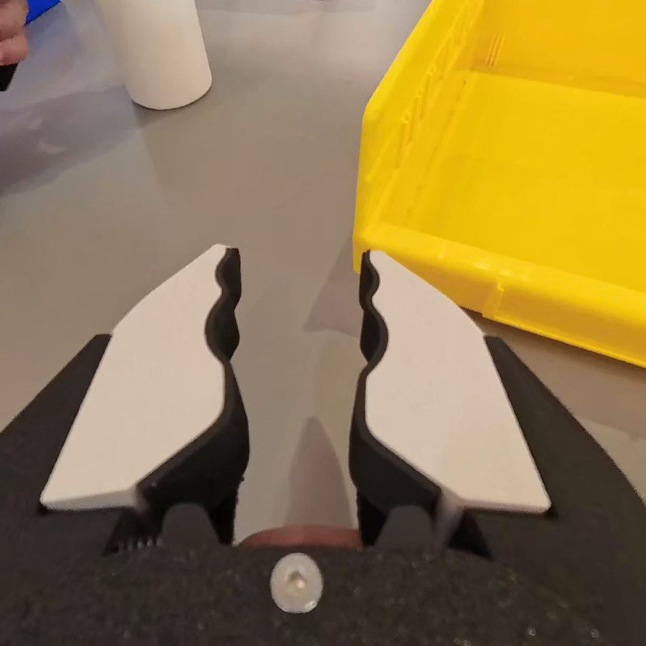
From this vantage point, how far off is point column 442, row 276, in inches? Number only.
7.4
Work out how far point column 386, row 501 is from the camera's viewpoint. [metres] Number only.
0.076
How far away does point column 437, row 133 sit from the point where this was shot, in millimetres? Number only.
275
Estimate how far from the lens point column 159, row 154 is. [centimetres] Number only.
30.2
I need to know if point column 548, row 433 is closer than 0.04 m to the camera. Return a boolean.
false
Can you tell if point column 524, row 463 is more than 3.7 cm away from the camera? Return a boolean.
true
